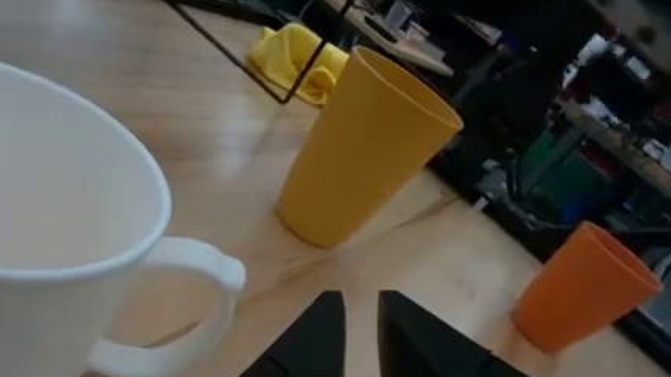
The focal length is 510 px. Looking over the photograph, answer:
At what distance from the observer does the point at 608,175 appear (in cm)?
283.4

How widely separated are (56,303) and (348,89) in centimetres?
23.7

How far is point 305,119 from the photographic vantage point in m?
0.574

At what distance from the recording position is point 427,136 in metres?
0.306

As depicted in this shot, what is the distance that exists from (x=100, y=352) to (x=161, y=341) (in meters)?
0.065

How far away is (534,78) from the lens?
2.031ft

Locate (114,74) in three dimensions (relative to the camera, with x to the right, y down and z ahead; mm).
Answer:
(-170, -87, 394)

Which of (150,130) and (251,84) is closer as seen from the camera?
(150,130)

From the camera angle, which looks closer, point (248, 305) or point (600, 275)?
point (248, 305)

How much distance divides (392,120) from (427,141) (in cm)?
2.5

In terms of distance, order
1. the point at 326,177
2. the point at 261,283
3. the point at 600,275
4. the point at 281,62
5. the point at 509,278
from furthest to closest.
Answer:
the point at 281,62
the point at 509,278
the point at 600,275
the point at 326,177
the point at 261,283

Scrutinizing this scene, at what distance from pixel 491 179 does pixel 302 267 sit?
44.4 centimetres

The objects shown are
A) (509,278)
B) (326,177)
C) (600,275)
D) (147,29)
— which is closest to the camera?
(326,177)

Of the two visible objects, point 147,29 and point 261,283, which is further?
point 147,29

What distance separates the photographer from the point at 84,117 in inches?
6.26

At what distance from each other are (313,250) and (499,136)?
407mm

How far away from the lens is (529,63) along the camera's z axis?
0.618 meters

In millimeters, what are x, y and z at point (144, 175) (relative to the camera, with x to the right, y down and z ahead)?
(-58, -4, 155)

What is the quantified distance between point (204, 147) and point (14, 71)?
9.31 inches

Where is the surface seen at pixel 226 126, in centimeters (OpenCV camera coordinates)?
(-9.3, -5.2, 43.8)

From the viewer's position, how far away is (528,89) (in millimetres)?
624

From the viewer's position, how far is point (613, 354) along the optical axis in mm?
554

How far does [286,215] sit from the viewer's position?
365 mm
